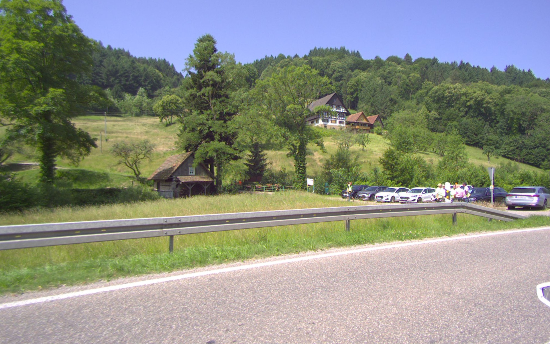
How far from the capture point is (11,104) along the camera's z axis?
88.6ft

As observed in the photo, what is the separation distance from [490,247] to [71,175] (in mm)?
55007

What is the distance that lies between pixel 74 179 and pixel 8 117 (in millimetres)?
19829

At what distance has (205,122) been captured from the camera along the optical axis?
128ft

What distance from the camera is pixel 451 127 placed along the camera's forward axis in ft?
178

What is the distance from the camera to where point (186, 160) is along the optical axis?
3938 cm

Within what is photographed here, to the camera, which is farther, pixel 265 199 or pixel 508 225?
pixel 265 199

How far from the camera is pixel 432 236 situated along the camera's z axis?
706cm

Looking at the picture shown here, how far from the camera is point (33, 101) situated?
27.7 m

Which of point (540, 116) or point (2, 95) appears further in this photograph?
point (540, 116)

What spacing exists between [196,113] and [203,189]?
10240 millimetres

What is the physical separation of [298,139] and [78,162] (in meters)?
42.7

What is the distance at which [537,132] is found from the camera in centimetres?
5695

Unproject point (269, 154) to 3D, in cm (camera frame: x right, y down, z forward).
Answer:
(-174, -456, 7022)

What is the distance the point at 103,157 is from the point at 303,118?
4339 centimetres

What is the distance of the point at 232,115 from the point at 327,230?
31.3m

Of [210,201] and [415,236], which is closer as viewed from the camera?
[415,236]

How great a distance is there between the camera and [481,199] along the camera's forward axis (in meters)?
14.4

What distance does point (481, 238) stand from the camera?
7071 millimetres

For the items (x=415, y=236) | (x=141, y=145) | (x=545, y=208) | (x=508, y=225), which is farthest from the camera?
(x=141, y=145)

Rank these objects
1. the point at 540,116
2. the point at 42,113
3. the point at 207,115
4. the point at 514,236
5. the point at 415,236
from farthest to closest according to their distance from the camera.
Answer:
the point at 540,116 > the point at 207,115 > the point at 42,113 > the point at 514,236 > the point at 415,236

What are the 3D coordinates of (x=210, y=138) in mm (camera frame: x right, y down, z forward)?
(-10502, -5483, 44683)

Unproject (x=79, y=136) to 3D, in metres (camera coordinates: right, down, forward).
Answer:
(-22.77, -4.13, 32.43)
